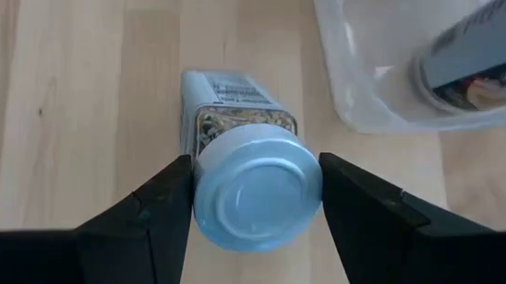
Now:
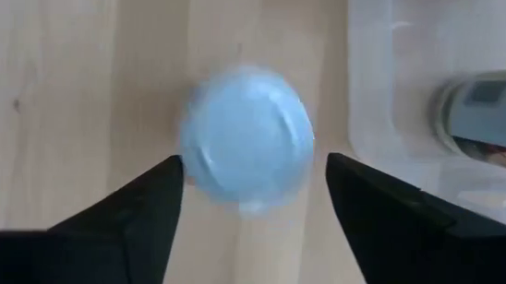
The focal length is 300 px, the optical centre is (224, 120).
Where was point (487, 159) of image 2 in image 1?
[466, 98]
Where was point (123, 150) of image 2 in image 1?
[129, 144]
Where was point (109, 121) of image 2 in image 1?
[117, 119]
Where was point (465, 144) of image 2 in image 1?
[444, 91]
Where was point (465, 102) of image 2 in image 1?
[432, 55]
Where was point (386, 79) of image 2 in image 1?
[361, 56]
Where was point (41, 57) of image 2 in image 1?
[62, 73]
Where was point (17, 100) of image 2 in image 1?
[40, 109]
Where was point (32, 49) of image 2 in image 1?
[56, 67]
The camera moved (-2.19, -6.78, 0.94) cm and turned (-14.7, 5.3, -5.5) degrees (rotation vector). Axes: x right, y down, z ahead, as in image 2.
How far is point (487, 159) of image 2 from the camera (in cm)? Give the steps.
Same point in image 1: (466, 98)
Lens distortion: small
Without the rotation = (466, 98) rotated by (14.7, -5.3, 5.5) degrees = (436, 44)
Parallax in y = 44 − 159 = -115 px
Pixels from centre = 44 − 120 = -76 px
Depth = (focal length × move down − pixels from centre × move ahead) / parallax = (300 × (-6.78) − (-76) × 0.94) / (-115) = (-2034 − (-71.44)) / (-115) = -1962.56 / (-115) = 17.1 cm
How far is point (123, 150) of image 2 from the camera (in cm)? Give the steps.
Same point in image 1: (129, 144)
Lens distortion: small
Without the rotation = (129, 144) rotated by (14.7, -5.3, 5.5) degrees = (97, 55)
Parallax in y = 55 − 150 = -95 px
Pixels from centre = 55 − 120 = -65 px
Depth = (focal length × move down − pixels from centre × move ahead) / parallax = (300 × (-6.78) − (-65) × 0.94) / (-95) = (-2034 − (-61.1)) / (-95) = -1972.9 / (-95) = 20.8 cm
